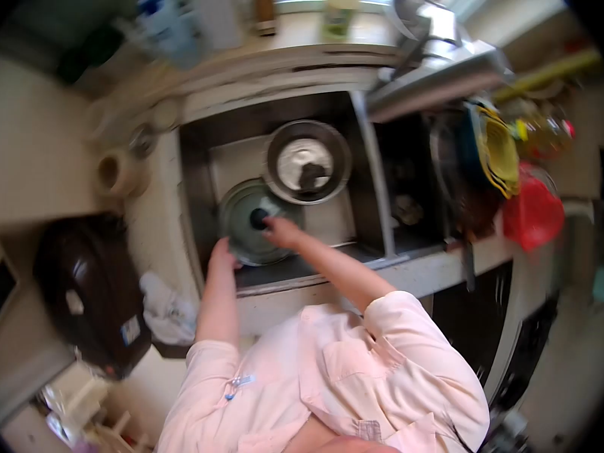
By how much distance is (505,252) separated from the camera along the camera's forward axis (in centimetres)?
51.6

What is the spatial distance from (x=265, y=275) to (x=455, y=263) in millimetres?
521

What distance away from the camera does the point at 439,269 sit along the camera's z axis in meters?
0.50

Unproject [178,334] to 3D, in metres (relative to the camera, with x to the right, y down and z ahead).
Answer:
(-0.261, 0.231, 0.405)

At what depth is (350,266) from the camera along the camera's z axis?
0.38 meters

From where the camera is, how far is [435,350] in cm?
20.1

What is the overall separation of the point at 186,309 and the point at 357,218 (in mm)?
513

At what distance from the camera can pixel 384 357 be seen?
23.7 centimetres

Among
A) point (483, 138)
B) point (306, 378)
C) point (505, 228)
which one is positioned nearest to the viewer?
point (306, 378)

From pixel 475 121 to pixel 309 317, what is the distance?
52.9 centimetres

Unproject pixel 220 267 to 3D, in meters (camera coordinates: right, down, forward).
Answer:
(-0.172, 0.088, 0.464)

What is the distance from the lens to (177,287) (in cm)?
45.2

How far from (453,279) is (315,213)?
1.752 ft

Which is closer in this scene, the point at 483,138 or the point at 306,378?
the point at 306,378

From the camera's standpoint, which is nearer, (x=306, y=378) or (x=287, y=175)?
(x=306, y=378)

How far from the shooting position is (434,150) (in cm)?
42.3

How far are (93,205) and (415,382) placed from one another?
571 millimetres

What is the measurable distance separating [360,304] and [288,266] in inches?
13.55

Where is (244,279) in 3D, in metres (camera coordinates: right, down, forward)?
(-0.158, 0.148, 0.615)

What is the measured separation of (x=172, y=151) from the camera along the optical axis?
0.43 m

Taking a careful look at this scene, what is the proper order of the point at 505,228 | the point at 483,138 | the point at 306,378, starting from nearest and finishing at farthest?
the point at 306,378, the point at 483,138, the point at 505,228

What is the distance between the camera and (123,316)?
0.33 meters
